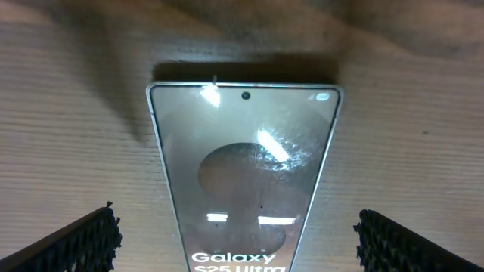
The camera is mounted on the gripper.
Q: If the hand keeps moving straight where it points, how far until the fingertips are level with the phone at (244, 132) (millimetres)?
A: approximately 26 millimetres
